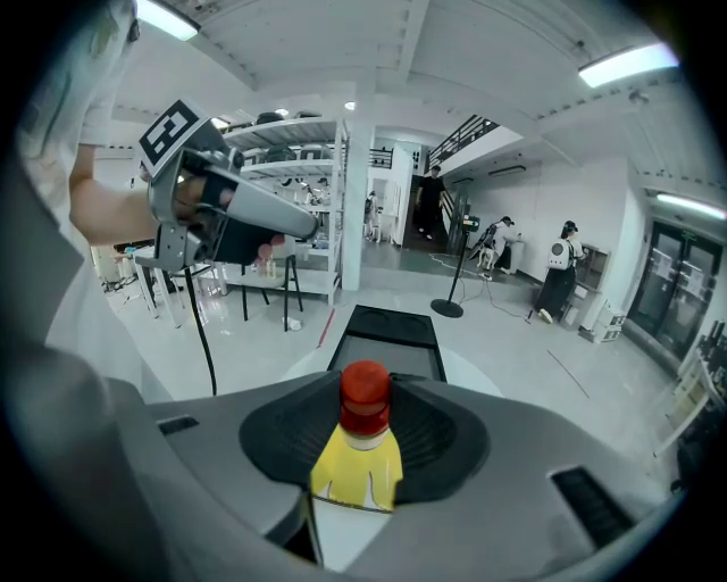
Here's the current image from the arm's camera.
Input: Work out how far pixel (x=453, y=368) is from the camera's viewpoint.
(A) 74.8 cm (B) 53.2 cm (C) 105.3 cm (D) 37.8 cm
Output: D
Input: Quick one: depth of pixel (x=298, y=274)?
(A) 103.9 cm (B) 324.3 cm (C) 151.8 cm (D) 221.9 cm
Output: D
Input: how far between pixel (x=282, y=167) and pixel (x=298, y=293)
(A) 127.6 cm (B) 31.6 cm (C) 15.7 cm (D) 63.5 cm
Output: A
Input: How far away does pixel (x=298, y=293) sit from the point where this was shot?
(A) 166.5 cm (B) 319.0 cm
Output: A
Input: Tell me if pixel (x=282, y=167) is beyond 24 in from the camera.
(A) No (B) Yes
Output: B
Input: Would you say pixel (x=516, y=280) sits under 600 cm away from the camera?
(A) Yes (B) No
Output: A
